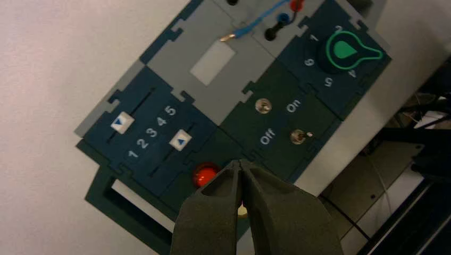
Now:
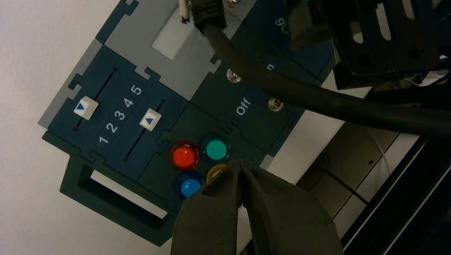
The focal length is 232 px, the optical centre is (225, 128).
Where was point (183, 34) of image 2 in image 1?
[220, 63]
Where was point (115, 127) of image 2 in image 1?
[145, 143]
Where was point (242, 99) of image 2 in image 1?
[267, 129]
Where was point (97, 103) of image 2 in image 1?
[133, 119]
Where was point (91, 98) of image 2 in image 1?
[128, 114]
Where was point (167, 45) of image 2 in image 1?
[204, 72]
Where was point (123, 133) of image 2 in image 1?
[152, 149]
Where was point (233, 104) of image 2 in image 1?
[259, 133]
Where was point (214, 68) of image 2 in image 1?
[244, 98]
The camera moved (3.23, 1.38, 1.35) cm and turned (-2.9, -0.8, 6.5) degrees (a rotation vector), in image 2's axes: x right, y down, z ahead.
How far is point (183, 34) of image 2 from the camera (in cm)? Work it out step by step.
In image 1: (220, 63)
Lens distortion: small
Corrected for the turn = (220, 63) rotated by (2.9, 0.8, -6.5) degrees = (215, 51)
Parallax in x = 215 - 183 = 32 px
Pixels from centre = 215 - 225 = -10 px
Depth = (focal length * move right - pixels from centre * move ahead) / parallax = (232 * 3.23 - (-10) * 1.35) / 32 = (749.36 - (-13.5)) / 32 = 762.86 / 32 = 23.8 cm
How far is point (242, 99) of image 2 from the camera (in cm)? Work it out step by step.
In image 1: (267, 129)
Lens distortion: small
Corrected for the turn = (267, 129) rotated by (2.9, 0.8, -6.5) degrees = (270, 112)
Parallax in x = 270 - 242 = 28 px
Pixels from centre = 270 - 225 = 45 px
Depth = (focal length * move right - pixels from centre * move ahead) / parallax = (232 * 3.23 - 45 * 1.35) / 28 = (749.36 - 60.75) / 28 = 688.61 / 28 = 24.6 cm
